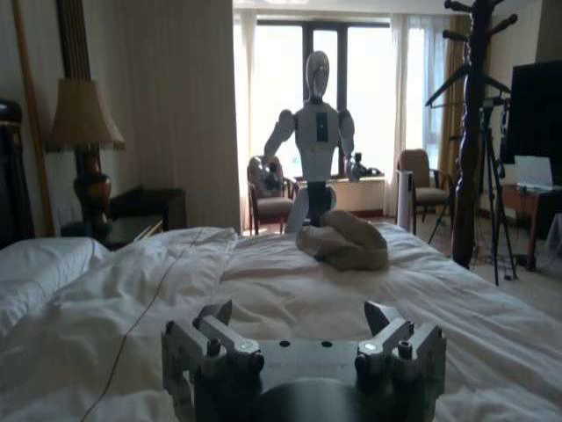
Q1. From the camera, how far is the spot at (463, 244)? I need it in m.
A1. 1.425 m.

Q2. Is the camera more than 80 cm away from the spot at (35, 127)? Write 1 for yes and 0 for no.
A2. 1

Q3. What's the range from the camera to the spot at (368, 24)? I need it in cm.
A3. 462.9 cm.

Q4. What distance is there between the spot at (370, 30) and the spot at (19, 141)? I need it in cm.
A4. 464.5 cm.

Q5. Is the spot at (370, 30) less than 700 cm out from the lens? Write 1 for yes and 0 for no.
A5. 1

